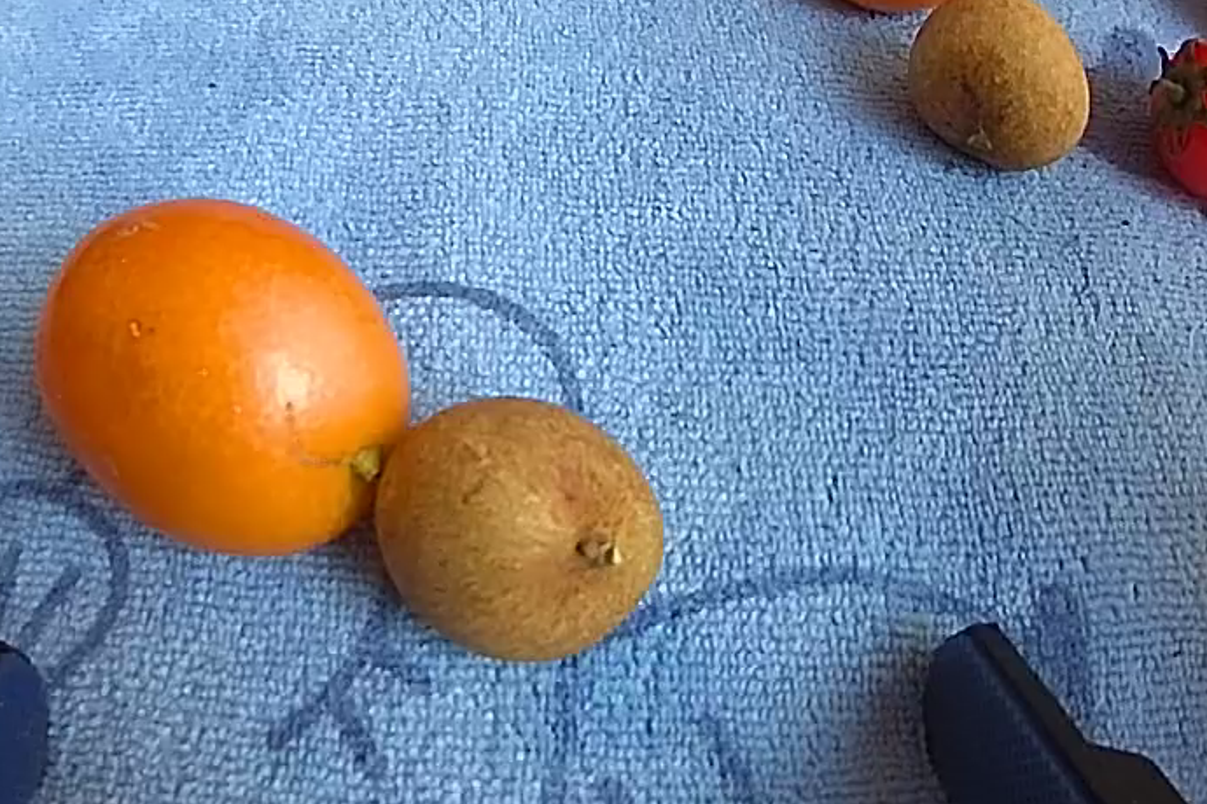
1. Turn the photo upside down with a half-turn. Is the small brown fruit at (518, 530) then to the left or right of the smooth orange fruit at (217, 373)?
left
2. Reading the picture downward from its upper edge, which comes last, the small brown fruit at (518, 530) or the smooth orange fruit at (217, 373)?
the small brown fruit
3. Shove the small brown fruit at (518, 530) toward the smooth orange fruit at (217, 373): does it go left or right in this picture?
left
